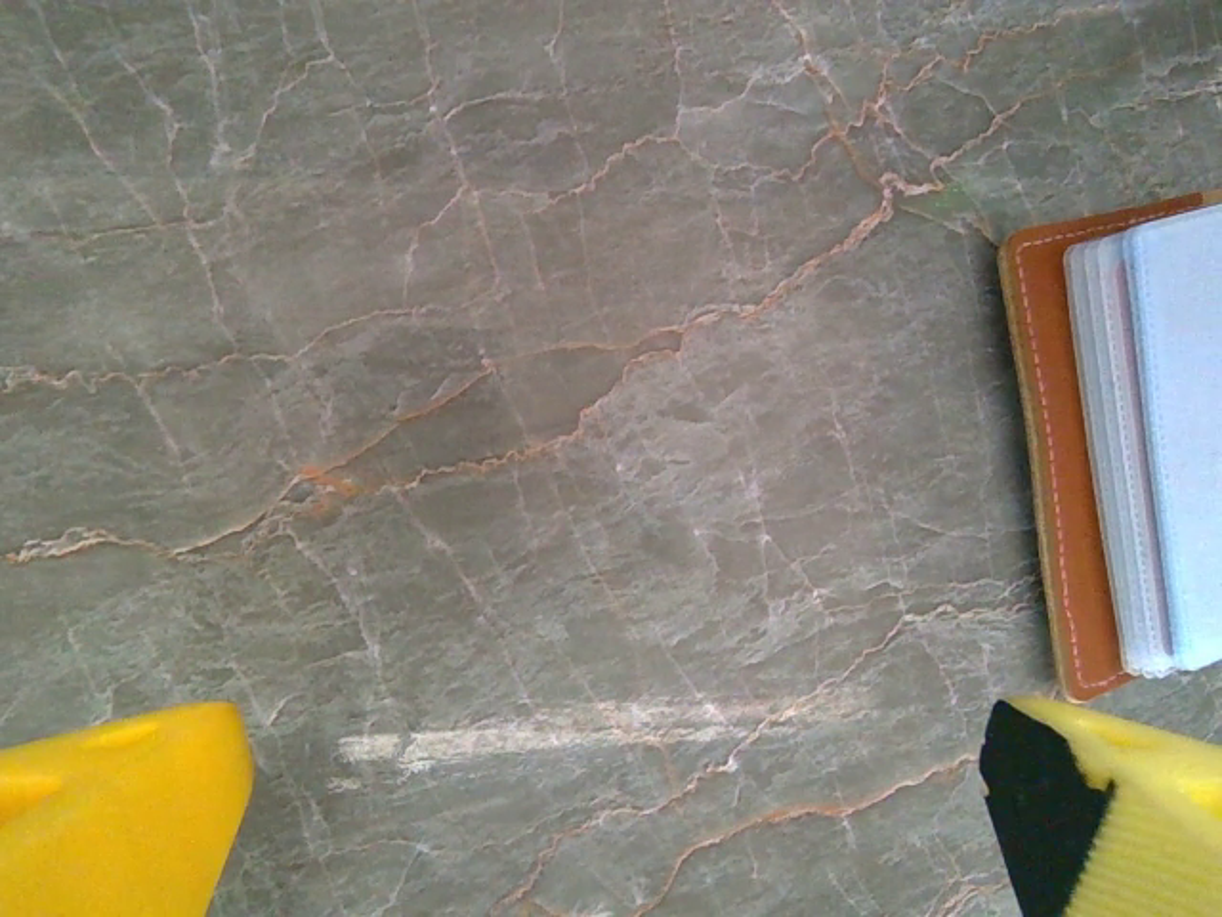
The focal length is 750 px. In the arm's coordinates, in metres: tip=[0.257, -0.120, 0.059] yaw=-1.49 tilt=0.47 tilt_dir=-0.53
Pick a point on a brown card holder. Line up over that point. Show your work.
Brown card holder: pixel (1075, 587)
Where the gripper would land: (539, 626)
Error right in the image ≈ 0.115 m
Error up in the image ≈ 0.000 m
Image right, in the arm's axes = (cos(yaw), sin(yaw)) = (cos(-1.49), sin(-1.49)) = (0.081, -0.997)
Image up, in the arm's axes = (-sin(yaw), cos(yaw)) = (0.997, 0.081)
Move = error right × image right + error up × image up = 0.115 × (0.081, -0.997) + 0.000 × (0.997, 0.081) = (0.009, -0.115) m
Goal = tip + move = (0.257, -0.120) + (0.009, -0.115) = (0.266, -0.235) m
Distance to move = √(0.009² + (-0.115)²) = 0.115 m
Lined up before the move (within 0.02 m)? 0.115 ≥ 0.02, so no
